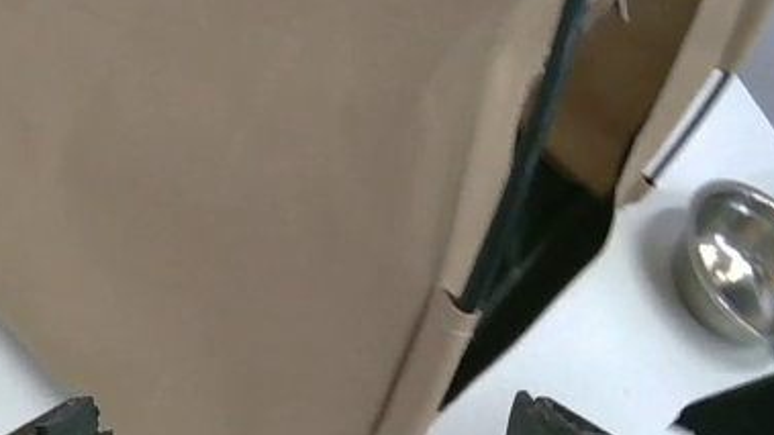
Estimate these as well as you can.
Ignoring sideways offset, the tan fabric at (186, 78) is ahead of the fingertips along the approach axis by 141 millimetres.
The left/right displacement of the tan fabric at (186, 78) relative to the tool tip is 36 millimetres left.
